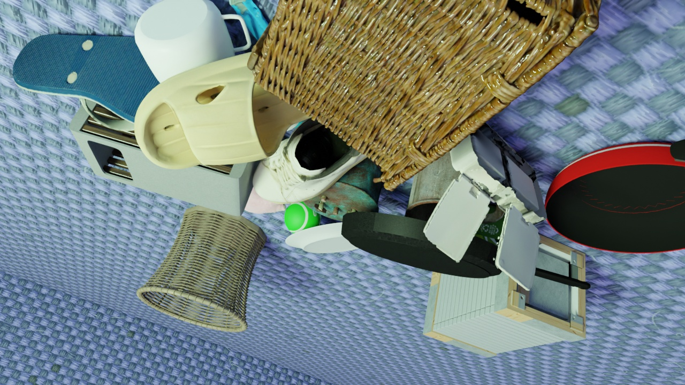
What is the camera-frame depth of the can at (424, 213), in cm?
73.7
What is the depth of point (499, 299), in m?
0.79
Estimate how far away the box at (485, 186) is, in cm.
56.2
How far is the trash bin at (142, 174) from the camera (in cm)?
70.2
